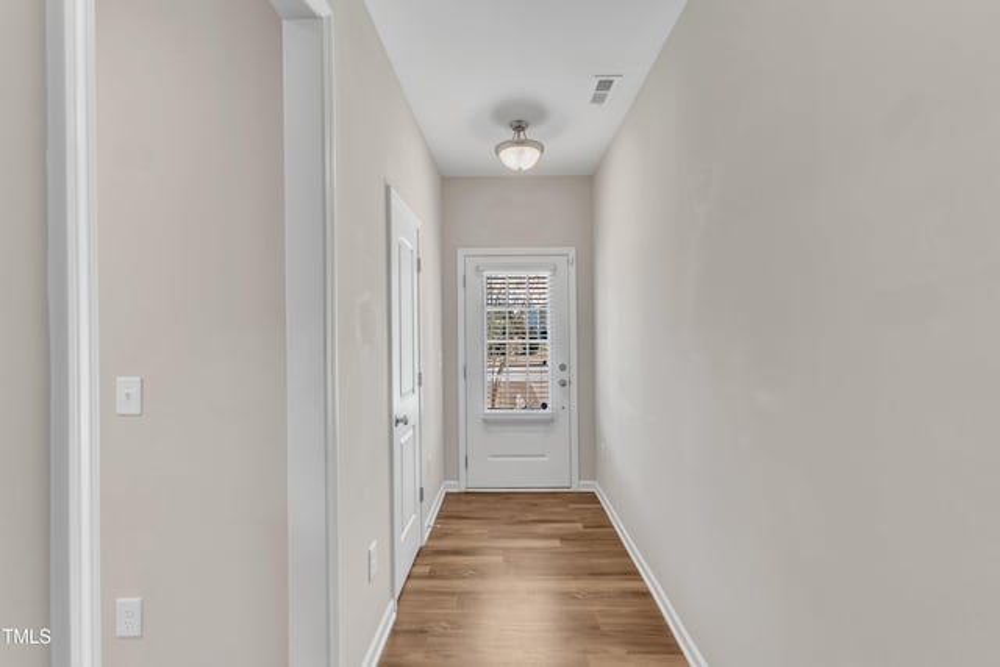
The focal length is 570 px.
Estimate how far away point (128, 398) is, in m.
1.92
